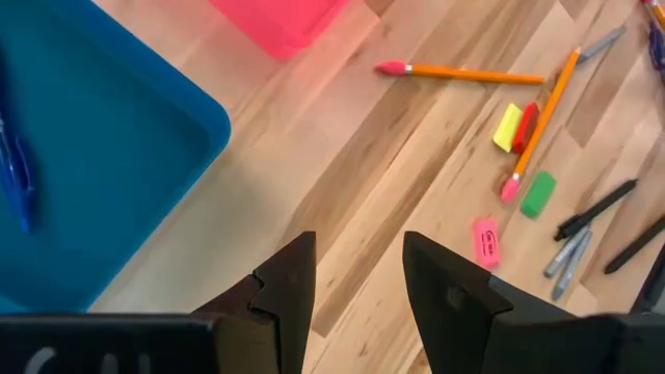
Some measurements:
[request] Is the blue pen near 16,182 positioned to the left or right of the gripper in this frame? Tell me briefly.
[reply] Left for the blue pen near 16,182.
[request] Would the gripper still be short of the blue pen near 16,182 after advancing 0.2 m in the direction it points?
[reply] no
